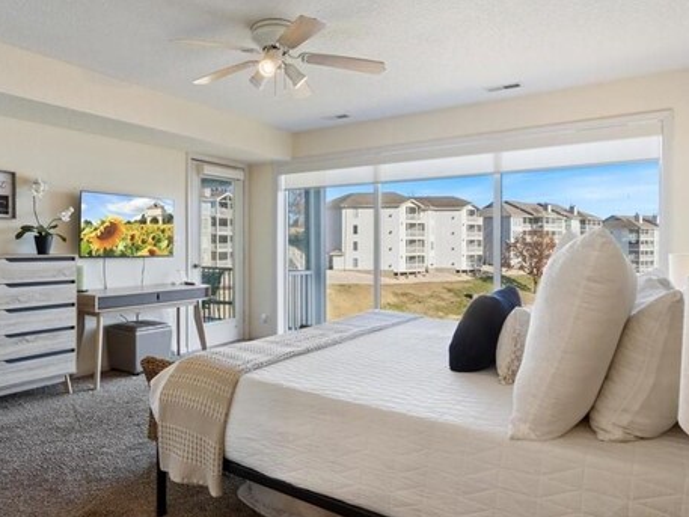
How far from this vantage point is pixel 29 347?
11.0 ft

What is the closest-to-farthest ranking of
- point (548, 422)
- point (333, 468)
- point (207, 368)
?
point (548, 422) → point (333, 468) → point (207, 368)

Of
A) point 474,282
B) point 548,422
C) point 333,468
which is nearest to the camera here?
point 548,422

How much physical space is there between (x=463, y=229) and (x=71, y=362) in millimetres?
3794

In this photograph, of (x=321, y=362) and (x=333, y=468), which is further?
(x=321, y=362)

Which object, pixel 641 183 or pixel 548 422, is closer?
pixel 548 422

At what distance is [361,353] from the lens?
2.38 m

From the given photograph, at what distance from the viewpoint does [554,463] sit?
4.37 feet

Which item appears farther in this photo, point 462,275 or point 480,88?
point 462,275

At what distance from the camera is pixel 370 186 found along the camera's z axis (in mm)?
5399

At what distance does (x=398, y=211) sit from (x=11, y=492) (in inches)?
167

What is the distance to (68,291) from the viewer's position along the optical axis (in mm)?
3618

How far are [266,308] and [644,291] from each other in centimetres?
462

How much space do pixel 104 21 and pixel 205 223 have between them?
9.54ft

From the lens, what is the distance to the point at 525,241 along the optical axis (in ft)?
15.3

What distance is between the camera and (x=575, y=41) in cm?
319

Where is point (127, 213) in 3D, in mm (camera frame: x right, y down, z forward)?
(-2063, -426, 4432)

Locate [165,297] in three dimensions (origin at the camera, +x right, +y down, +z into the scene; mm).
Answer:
(-1663, 364, 4341)

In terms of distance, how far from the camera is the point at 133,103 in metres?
3.85

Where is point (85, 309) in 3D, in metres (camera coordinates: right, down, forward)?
(-2.16, 0.43, 3.85)

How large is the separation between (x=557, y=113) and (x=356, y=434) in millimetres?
3614

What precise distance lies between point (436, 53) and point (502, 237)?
202 cm

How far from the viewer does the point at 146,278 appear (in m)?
4.75
